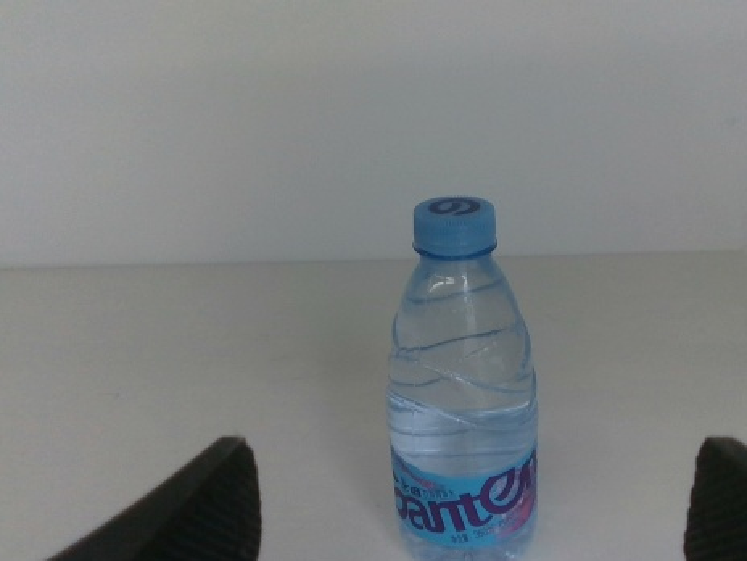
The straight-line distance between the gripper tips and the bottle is 15.2 cm.
